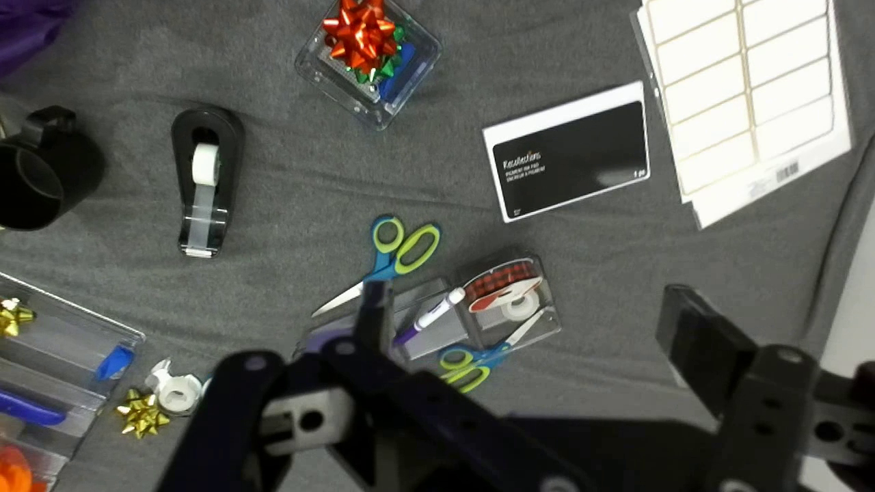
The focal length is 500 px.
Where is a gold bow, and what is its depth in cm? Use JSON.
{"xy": [144, 417], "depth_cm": 67.4}
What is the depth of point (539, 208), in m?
0.65
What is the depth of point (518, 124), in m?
0.60
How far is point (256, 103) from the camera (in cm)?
54.9
